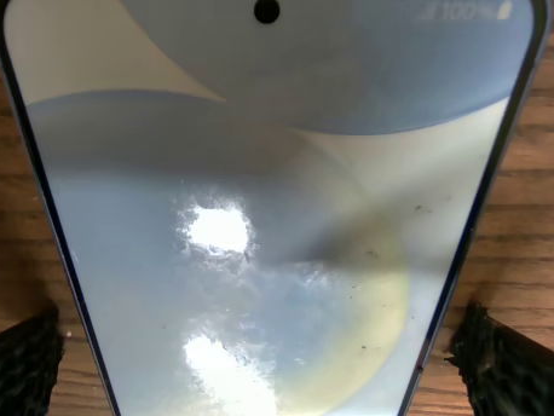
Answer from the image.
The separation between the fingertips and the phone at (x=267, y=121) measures 2.2 inches.
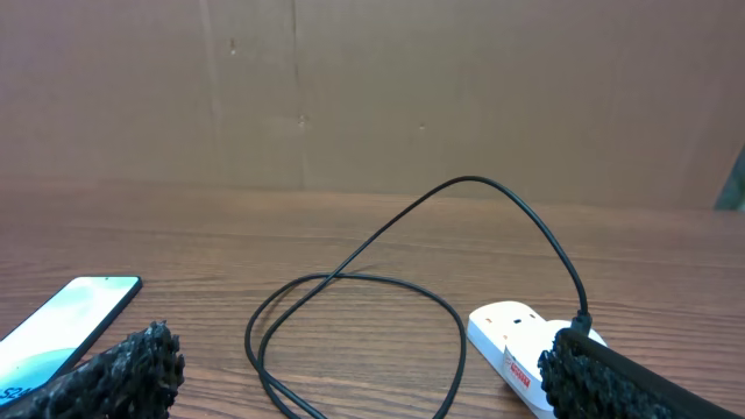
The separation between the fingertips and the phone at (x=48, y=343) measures 14.5 inches.
